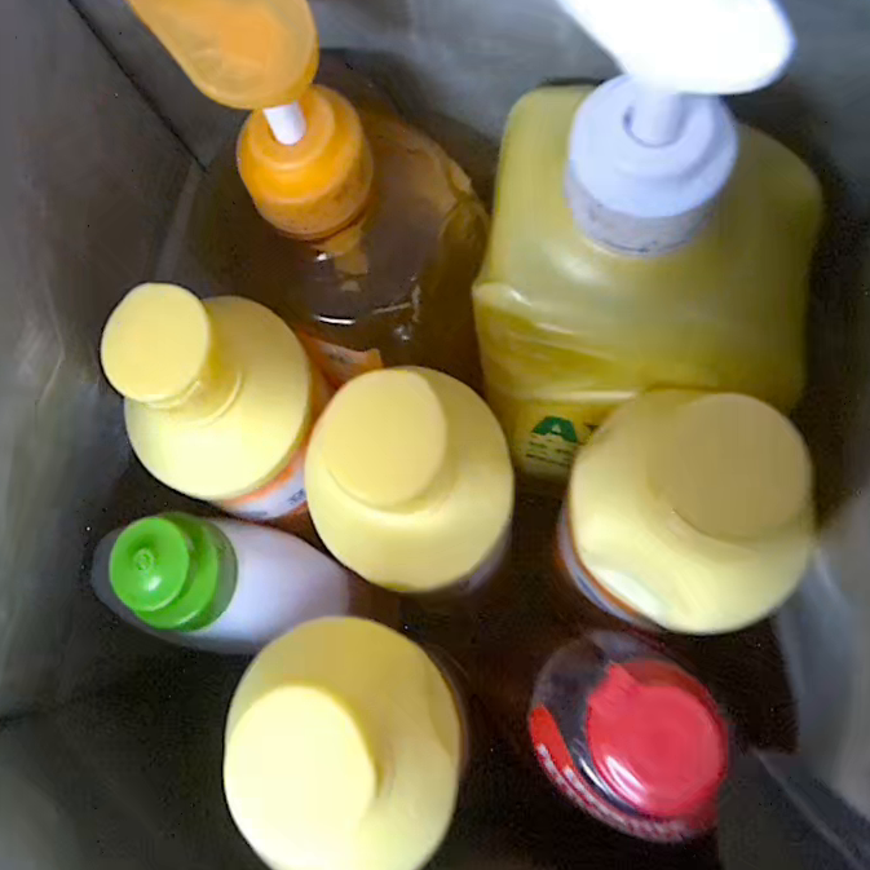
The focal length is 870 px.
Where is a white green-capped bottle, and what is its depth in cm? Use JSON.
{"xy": [180, 579], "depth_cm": 22.6}
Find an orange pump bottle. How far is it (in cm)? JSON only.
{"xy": [299, 184], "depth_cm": 23.0}
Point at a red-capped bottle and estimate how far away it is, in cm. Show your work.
Position in the image: (628, 747)
Opposite edges: (588, 813), (673, 661)
Span in pixels = sqrt((673 - 588)^2 + (813 - 661)^2) = 174 px
Actual span ≈ 4.0 cm
Distance = focal length * actual span / span in pixels = 870 * 4.0 / 174 = 20.0 cm
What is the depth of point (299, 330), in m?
0.264
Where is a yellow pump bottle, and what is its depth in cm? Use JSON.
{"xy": [649, 274], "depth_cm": 20.3}
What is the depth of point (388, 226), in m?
0.258
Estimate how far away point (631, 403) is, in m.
0.212
